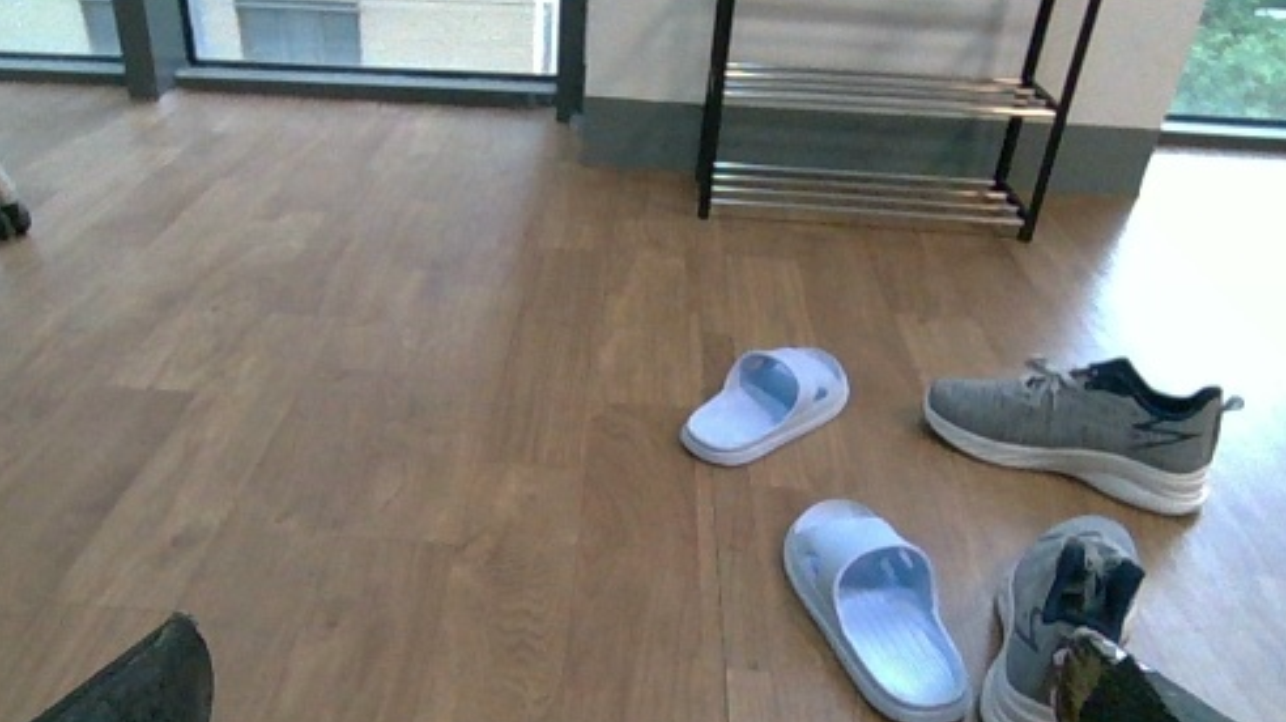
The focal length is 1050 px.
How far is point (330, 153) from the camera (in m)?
1.867
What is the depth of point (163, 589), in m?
0.838
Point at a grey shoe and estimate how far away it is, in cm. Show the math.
Pixel: (1093, 422)
Opposite edges: (1061, 472), (1094, 365)
Size in the image = sqrt((1094 - 1061)**2 + (472 - 365)**2) = 112 px
Physical size ~ 10.6 cm
Distance = focal length * physical size / size in the image = 1050 * 10.6 / 112 = 99.4 cm
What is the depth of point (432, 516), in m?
0.937
